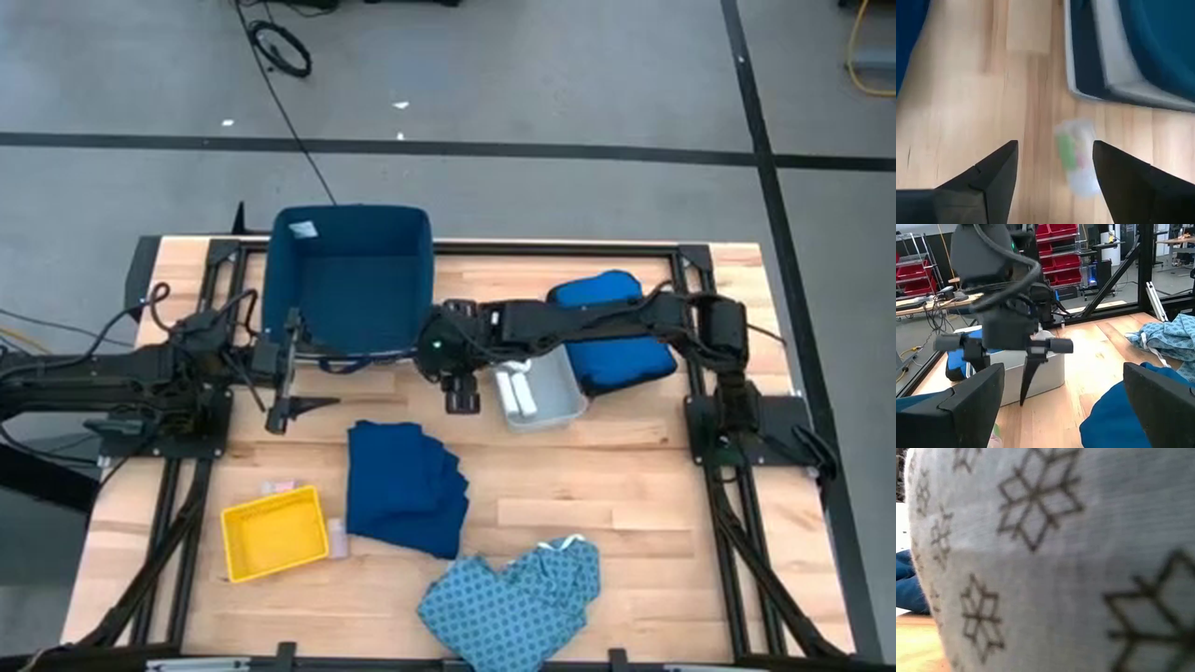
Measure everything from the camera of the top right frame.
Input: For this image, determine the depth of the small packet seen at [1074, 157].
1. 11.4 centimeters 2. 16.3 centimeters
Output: 2. 16.3 centimeters
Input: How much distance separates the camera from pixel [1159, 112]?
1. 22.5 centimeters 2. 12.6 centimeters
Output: 1. 22.5 centimeters
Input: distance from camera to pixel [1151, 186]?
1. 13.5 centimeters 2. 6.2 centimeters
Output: 2. 6.2 centimeters
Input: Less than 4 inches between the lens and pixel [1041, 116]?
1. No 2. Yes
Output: 1. No
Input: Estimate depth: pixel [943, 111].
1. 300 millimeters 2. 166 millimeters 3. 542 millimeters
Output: 2. 166 millimeters
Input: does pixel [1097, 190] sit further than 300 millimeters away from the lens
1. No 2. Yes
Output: 1. No
